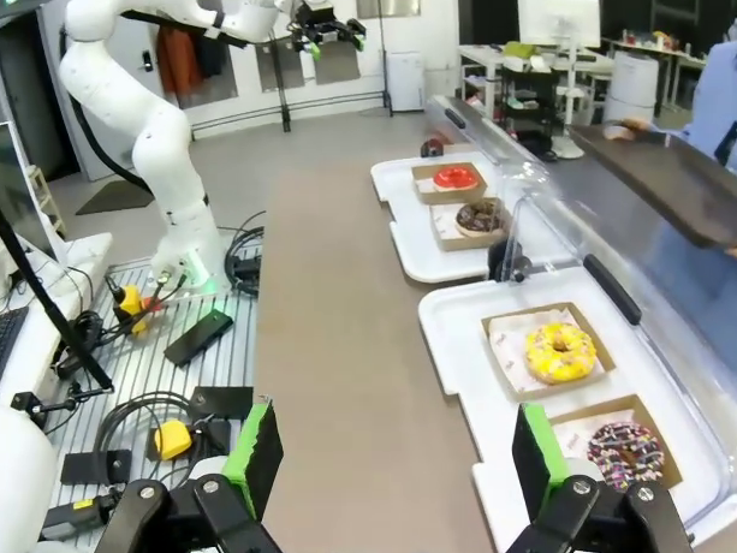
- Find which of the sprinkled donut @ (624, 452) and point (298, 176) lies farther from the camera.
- Point (298, 176) is the more distant one.
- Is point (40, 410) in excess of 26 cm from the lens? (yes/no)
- Yes
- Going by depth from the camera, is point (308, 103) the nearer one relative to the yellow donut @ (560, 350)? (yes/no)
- No
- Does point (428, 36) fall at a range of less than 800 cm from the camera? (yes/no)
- Yes
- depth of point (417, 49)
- Depth: 390.0 cm.
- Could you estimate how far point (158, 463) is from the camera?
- 60.8 cm.
